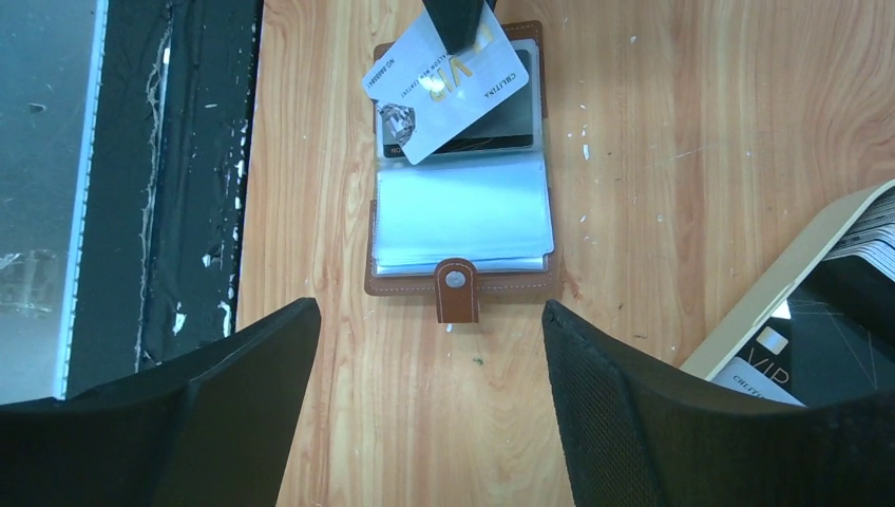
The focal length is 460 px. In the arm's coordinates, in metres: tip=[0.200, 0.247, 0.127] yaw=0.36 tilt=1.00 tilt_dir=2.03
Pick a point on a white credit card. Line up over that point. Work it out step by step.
White credit card: at (433, 90)
Going straight down, the gripper lands at: (455, 309)
Offset right in the picture ≈ -0.008 m
Offset up in the picture ≈ 0.106 m
Picture right, in the arm's axes = (cos(yaw), sin(yaw)) = (cos(0.36), sin(0.36)) = (0.936, 0.352)
Picture up, in the arm's axes = (-sin(yaw), cos(yaw)) = (-0.352, 0.936)
Move = offset right × picture right + offset up × picture up = -0.008 × (0.936, 0.352) + 0.106 × (-0.352, 0.936) = (-0.045, 0.096) m
Target = tip + move = (0.200, 0.247) + (-0.045, 0.096) = (0.155, 0.343) m
Distance to move = √((-0.045)² + 0.096²) = 0.106 m
Lined up before the move (within 0.02 m)? 0.106 ≥ 0.02, so no
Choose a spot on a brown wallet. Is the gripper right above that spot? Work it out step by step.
Brown wallet: at (455, 298)
Going straight down, the gripper lands at: (455, 309)
Offset right in the picture ≈ 0.000 m
Offset up in the picture ≈ 0.005 m
Picture right, in the arm's axes = (cos(yaw), sin(yaw)) = (cos(0.36), sin(0.36)) = (0.936, 0.352)
Picture up, in the arm's axes = (-sin(yaw), cos(yaw)) = (-0.352, 0.936)
Move = offset right × picture right + offset up × picture up = 0.000 × (0.936, 0.352) + 0.005 × (-0.352, 0.936) = (-0.002, 0.005) m
Target = tip + move = (0.200, 0.247) + (-0.002, 0.005) = (0.198, 0.252) m
Distance to move = √((-0.002)² + 0.005²) = 0.005 m
Lined up (within 0.02 m)? 0.005 < 0.02, so yes
